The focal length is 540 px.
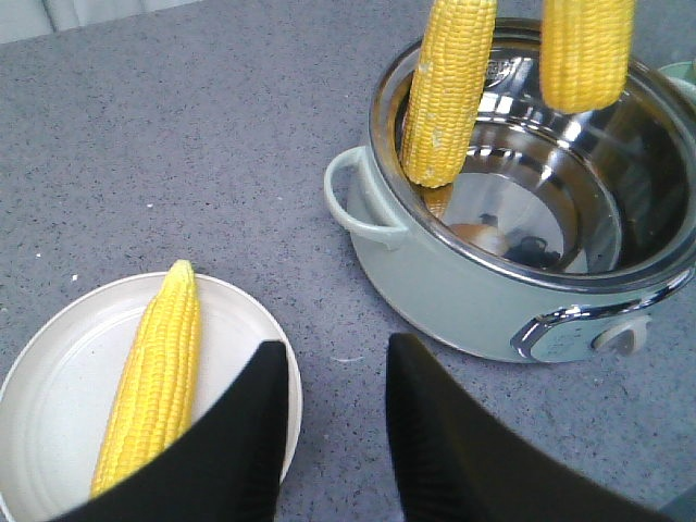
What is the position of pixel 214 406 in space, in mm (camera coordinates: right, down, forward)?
(-19, 26, 88)

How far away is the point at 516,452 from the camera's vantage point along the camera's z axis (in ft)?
0.239

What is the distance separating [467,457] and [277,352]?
1.78 inches

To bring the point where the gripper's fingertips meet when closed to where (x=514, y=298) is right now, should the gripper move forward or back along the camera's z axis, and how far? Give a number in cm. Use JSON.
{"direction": "forward", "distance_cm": 20.1}

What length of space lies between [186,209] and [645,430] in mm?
401

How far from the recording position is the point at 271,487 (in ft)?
0.308

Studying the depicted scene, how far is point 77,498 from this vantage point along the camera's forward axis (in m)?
0.339

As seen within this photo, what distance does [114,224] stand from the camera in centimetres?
45.0

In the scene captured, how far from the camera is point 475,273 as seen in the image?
1.040ft

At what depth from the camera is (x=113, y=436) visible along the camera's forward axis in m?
0.315

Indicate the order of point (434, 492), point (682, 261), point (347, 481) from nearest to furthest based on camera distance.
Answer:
point (434, 492)
point (682, 261)
point (347, 481)

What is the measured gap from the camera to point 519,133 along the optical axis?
0.467 meters

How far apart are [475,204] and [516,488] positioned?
40.3cm

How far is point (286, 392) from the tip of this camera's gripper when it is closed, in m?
0.013

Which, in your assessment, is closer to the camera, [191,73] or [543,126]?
[543,126]

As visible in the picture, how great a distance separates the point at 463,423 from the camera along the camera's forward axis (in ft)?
0.264

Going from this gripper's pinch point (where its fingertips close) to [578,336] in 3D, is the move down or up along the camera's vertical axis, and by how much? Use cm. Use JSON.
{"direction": "down", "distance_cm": 2.7}

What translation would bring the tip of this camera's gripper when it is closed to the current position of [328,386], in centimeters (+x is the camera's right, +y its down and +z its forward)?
(-0.4, 7.4, 27.3)

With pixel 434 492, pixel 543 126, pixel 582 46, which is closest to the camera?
pixel 434 492

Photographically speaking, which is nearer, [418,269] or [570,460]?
[418,269]

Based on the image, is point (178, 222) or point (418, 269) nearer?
point (418, 269)

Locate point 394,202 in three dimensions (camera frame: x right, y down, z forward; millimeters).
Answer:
(38, -26, 332)

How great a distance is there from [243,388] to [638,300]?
11.69 inches

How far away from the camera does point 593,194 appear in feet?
1.430

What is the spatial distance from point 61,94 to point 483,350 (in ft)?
1.497

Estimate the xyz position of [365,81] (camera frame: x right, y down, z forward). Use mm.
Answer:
(35, -175, 570)

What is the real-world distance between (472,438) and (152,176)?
45.2 cm
